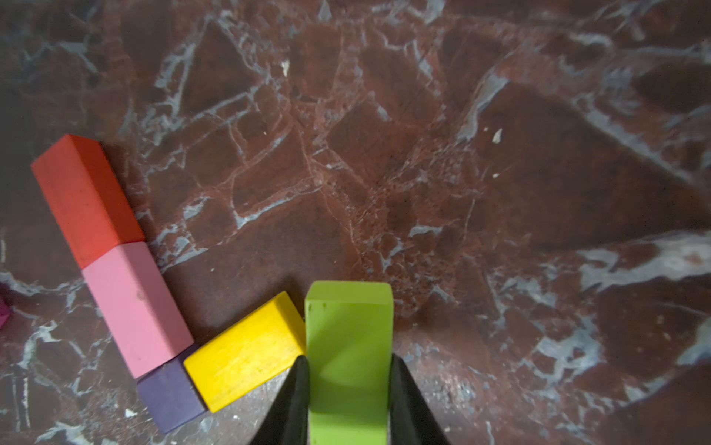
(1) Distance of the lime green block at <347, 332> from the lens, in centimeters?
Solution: Approximately 8.6 centimeters.
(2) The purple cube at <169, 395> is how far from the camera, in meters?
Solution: Approximately 0.128 meters.
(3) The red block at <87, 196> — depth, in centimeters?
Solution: Approximately 12.7 centimeters.
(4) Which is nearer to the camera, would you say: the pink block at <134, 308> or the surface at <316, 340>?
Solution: The surface at <316, 340>.
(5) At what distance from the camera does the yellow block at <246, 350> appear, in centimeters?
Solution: Approximately 12.0 centimeters.
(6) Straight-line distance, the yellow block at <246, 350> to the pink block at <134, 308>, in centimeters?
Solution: Approximately 6.2 centimeters.
